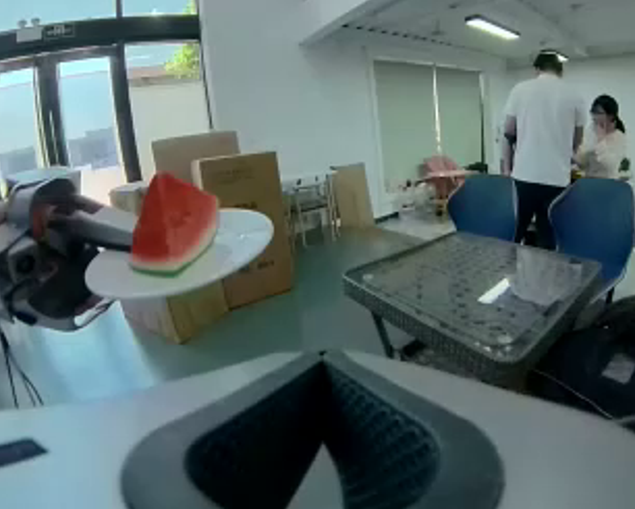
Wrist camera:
### Tell me the distance from the viewpoint to the spot at pixel x=218, y=142.
2.39 meters

### distance camera the spot at pixel x=214, y=36
2.84 meters

### Please report the distance between the lens and the spot at pixel x=314, y=283.
2.50 meters

